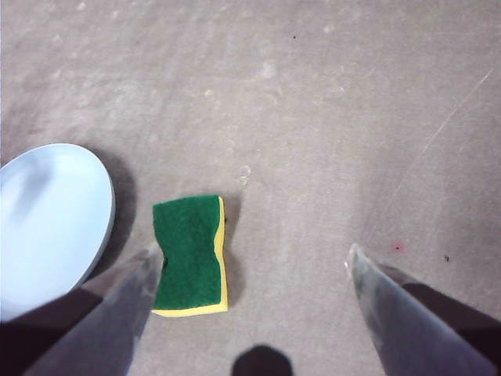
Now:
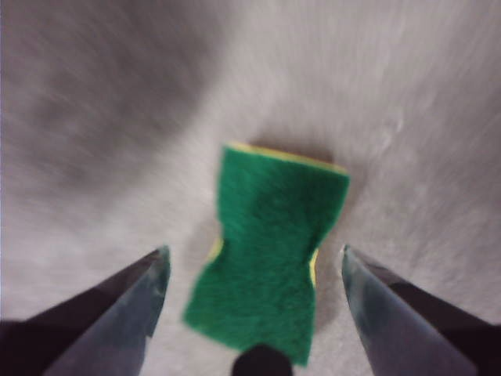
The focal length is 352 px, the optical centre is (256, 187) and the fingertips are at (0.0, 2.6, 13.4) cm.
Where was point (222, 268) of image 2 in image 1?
[165, 267]
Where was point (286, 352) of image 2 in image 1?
[206, 297]
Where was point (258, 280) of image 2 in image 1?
[184, 263]
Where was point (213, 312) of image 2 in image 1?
[163, 291]
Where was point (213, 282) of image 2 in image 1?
[162, 276]
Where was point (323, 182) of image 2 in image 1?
[206, 202]
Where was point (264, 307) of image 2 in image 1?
[189, 276]
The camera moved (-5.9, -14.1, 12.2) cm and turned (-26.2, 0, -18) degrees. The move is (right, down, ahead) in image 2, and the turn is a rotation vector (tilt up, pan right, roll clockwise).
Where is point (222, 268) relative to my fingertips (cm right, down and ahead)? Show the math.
Match in image 1: (165, 267)
Lens distortion: small
Corrected for the turn = (165, 267) rotated by (26.2, 0, 18) degrees = (168, 73)
Parallax in y = 73 - 268 = -195 px
Pixels from centre = 73 - 187 = -114 px
Depth = (focal length × move down - pixels from centre × move ahead) / parallax = (352 × (-14.1) - (-114) × 12.2) / (-195) = (-4963.2 - (-1390.8)) / (-195) = -3572.4 / (-195) = 18.3 cm
Right of the camera = (x - centre x) × depth / focal length = (222 - 256) × 18.3 / 352 = -1.8 cm
Down from the camera = (y - centre y) × depth / focal length = (268 - 187) × 18.3 / 352 = 4.2 cm
From the fingertips = (right, down, depth) - fingertips = (-1.8, 4.2, 18.3) - (0.0, 2.6, 13.4) = (-1.8, 1.6, 4.9) cm
Would closing now pinch that exact spot? no
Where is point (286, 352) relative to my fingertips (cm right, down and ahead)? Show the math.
Match in image 1: (206, 297)
Lens distortion: small
Corrected for the turn = (206, 297) rotated by (26.2, 0, 18) degrees = (202, 114)
Parallax in y = 114 - 352 = -238 px
Pixels from centre = 114 - 187 = -73 px
Depth = (focal length × move down - pixels from centre × move ahead) / parallax = (352 × (-14.1) - (-73) × 12.2) / (-238) = (-4963.2 - (-890.6)) / (-238) = -4072.6 / (-238) = 17.1 cm
Right of the camera = (x - centre x) × depth / focal length = (286 - 256) × 17.1 / 352 = 1.5 cm
Down from the camera = (y - centre y) × depth / focal length = (352 - 187) × 17.1 / 352 = 8.0 cm
From the fingertips = (right, down, depth) - fingertips = (1.5, 8.0, 17.1) - (0.0, 2.6, 13.4) = (1.5, 5.4, 3.7) cm
Would closing now pinch that exact spot? no
